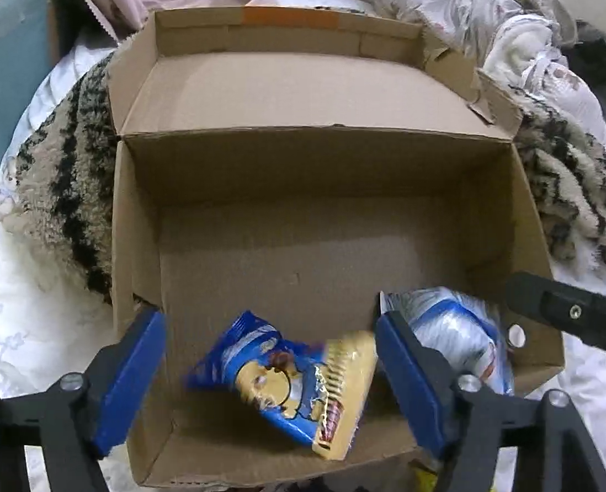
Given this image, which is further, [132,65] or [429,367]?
[132,65]

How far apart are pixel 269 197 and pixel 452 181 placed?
0.542ft

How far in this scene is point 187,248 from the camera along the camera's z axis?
0.253 metres

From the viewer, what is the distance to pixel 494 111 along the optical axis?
244 millimetres

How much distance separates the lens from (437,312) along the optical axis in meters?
0.214

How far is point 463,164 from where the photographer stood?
0.254m

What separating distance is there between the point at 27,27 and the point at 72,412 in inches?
26.13

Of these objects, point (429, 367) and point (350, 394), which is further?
point (350, 394)

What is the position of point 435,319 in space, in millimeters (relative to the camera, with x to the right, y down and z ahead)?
(89, 49, 211)

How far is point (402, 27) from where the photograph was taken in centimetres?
30.8

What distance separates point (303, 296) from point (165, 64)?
9.06 inches

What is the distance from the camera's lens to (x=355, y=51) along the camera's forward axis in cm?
31.8

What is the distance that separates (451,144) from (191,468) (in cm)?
25.9

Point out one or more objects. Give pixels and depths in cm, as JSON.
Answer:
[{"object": "open cardboard box", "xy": [323, 181], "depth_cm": 25.4}]

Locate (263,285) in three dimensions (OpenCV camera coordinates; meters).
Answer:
(-0.030, 0.030, 0.258)

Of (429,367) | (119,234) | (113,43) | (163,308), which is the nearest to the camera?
(429,367)

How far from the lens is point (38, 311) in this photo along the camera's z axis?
235 mm

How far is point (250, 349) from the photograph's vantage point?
0.684ft
